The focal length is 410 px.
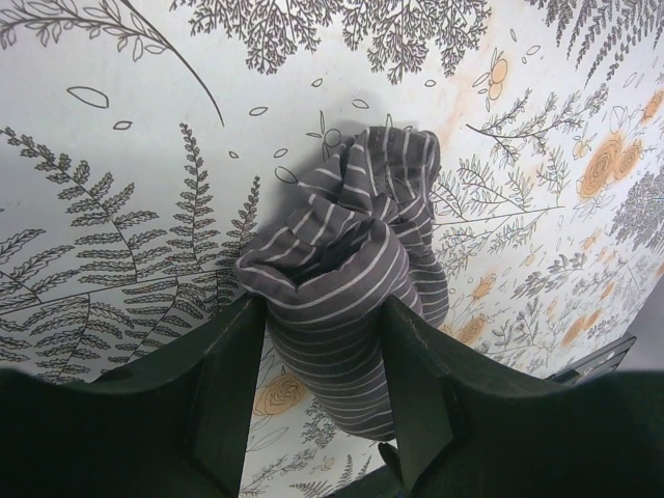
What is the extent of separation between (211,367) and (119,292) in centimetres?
5.6

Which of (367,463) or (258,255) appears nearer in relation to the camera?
(258,255)

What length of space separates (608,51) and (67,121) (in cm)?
25.0

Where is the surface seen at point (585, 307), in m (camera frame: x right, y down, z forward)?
(0.267, 0.056, 0.410)

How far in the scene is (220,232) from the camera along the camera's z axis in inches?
5.17

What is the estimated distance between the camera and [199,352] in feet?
0.290

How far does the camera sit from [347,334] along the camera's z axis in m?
0.133

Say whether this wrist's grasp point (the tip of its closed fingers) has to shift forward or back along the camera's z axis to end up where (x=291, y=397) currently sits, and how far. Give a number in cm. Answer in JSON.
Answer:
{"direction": "forward", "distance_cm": 4.7}

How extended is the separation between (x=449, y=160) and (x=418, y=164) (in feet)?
0.136

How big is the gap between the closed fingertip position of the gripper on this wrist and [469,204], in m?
0.101

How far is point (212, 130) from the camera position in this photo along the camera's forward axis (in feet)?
0.376

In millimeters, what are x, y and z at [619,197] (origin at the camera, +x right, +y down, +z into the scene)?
(234, -44, 318)

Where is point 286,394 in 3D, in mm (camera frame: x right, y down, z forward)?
(-18, 67, 193)

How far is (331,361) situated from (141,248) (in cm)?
7.1

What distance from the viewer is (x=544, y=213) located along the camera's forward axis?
256mm

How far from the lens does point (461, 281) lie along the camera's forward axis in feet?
0.775

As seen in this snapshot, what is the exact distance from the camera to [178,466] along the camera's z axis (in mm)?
67

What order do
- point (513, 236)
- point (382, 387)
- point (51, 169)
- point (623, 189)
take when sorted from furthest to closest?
point (623, 189) → point (513, 236) → point (382, 387) → point (51, 169)

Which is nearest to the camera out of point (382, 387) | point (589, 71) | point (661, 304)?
point (382, 387)

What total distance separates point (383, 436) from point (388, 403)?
0.020 m

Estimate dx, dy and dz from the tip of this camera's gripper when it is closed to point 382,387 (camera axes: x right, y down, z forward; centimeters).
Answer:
(2.3, 3.2, 0.2)

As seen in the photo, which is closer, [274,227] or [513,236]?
[274,227]

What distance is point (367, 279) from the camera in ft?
0.414

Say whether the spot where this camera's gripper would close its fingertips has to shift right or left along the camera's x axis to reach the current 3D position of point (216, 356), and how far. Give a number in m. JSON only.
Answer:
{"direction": "left", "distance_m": 0.022}

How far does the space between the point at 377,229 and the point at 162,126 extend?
0.231ft

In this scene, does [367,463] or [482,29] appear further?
[367,463]

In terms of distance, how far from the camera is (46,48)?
0.086 meters
